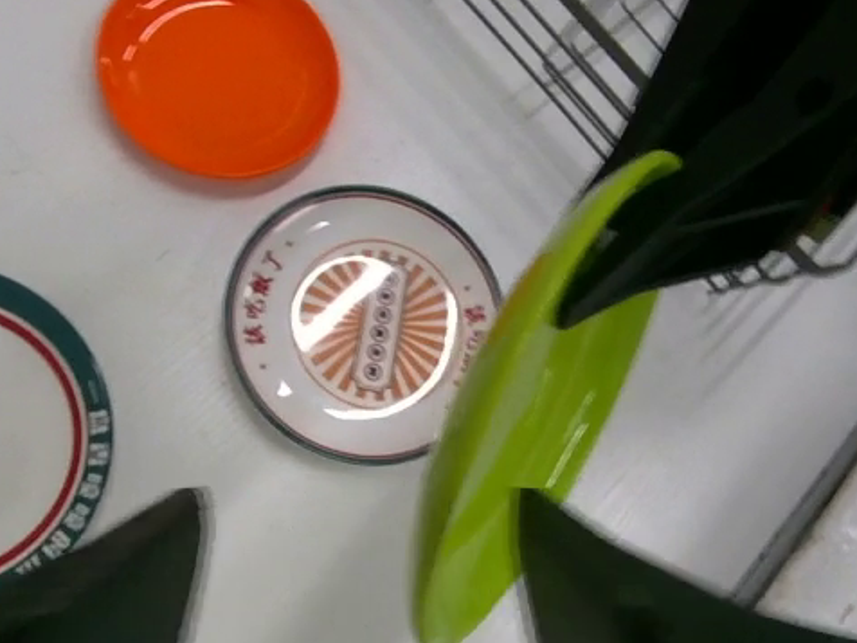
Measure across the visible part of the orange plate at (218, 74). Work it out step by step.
Real size ≈ 15.0 cm
Edges: (98, 81), (339, 81)
Apparent size = 339 − 98 = 241 px
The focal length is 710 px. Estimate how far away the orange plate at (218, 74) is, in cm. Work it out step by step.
Distance = focal length × real size ÷ apparent size = 710 × 15.0 ÷ 241 = 44.2 cm
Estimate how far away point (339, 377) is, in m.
0.443
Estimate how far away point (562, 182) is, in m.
0.502
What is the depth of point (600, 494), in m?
0.474
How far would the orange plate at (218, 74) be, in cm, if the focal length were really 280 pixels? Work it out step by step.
Distance = focal length × real size ÷ apparent size = 280 × 15.0 ÷ 241 = 17.4 cm
